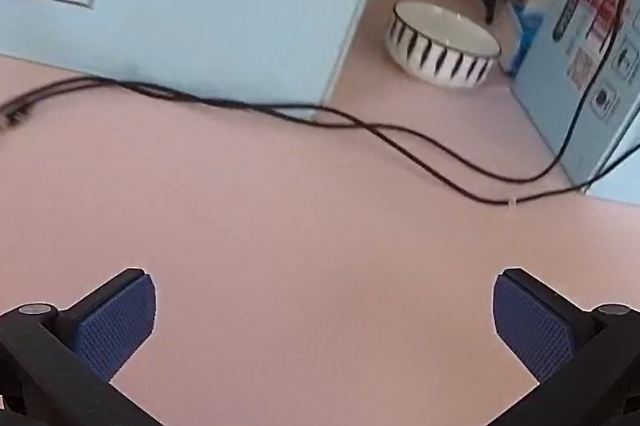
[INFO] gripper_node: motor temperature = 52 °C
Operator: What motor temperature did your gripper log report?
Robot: The log reported a motor temperature of 52 °C.
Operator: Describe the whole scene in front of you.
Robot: Your two gripper fingers, with blue pads, are spread apart over a mostly bare pink surface. Black cables run across the surface beyond them. Further back are light blue box-like objects and a white bowl with dark markings.
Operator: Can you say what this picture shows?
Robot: It shows your open gripper over a pink surface, with black cables, a patterned bowl and light blue box-like objects further back.
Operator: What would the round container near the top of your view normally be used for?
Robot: It is a bowl, normally used for holding or serving food.
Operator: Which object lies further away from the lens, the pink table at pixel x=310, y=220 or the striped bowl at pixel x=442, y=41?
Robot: the striped bowl
